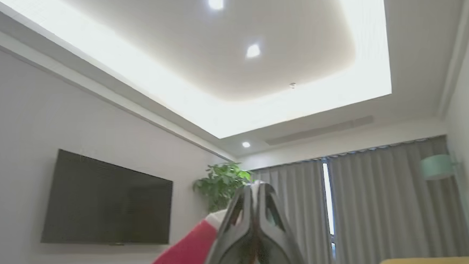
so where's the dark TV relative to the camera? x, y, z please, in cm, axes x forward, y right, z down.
(231.7, -125.2, 26.6)
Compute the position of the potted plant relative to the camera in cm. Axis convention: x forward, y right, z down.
(338.2, -32.5, 9.1)
